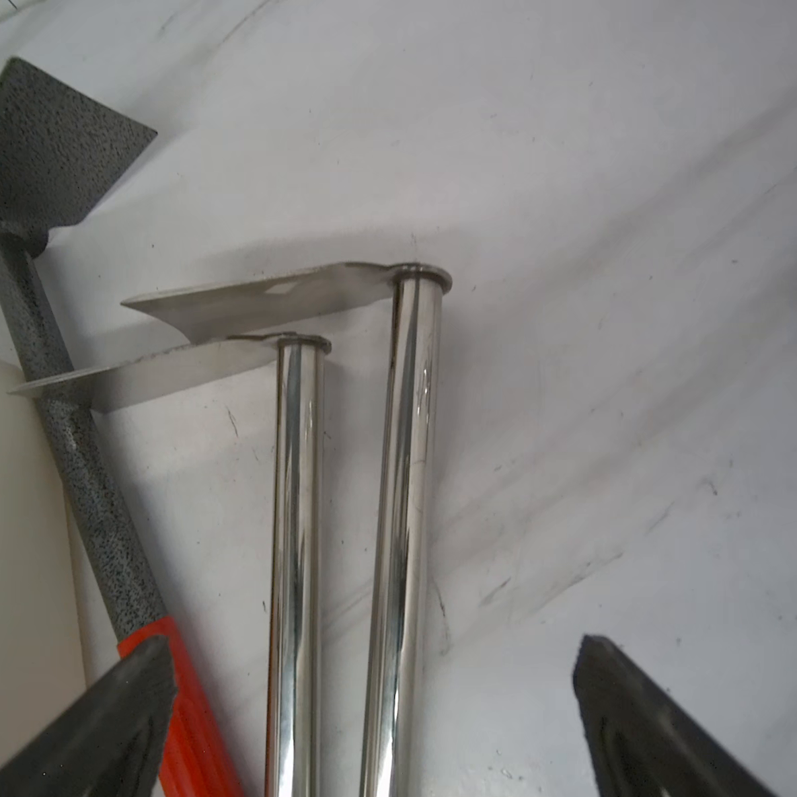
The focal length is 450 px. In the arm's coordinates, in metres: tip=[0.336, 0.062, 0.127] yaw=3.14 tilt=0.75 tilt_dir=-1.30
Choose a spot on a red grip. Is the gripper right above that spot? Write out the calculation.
Red grip: at (200, 780)
Going straight down, the gripper lands at: (440, 593)
Gap right in the image ≈ -0.100 m
Gap up in the image ≈ -0.071 m
Image right, in the arm's axes = (cos(yaw), sin(yaw)) = (cos(3.14), sin(3.14)) = (-1.000, 0.002)
Image up, in the arm's axes = (-sin(yaw), cos(yaw)) = (-0.002, -1.000)
Move = gap right × image right + gap up × image up = -0.100 × (-1.000, 0.002) + (-0.071) × (-0.002, -1.000) = (0.100, 0.071) m
Goal = tip + move = (0.336, 0.062) + (0.100, 0.071) = (0.436, 0.133) m
Length of the move = √(0.100² + 0.071²) = 0.123 m
Lined up (within 0.02 m)? 0.123 ≥ 0.02, so no
